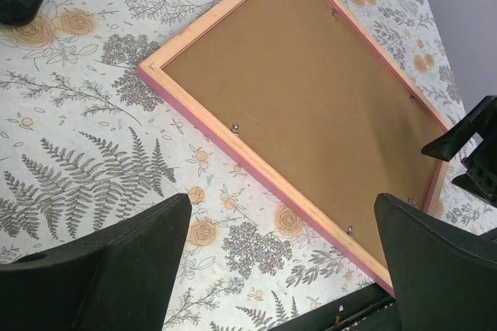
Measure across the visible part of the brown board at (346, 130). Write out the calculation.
Real size ≈ 43.3 cm
Edges: (210, 11), (432, 205)
Size in pixels = √((432 − 210)² + (205 − 11)²) = 295 px
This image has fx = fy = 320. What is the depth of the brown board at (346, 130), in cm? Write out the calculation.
Distance from the camera = focal length × real size ÷ size in pixels = 320 × 43.3 ÷ 295 = 47.0 cm
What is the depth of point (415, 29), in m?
0.66
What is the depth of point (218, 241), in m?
0.34
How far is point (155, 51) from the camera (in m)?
0.35
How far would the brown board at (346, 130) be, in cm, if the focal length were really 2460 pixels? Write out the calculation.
Distance from the camera = focal length × real size ÷ size in pixels = 2460 × 43.3 ÷ 295 = 361.1 cm
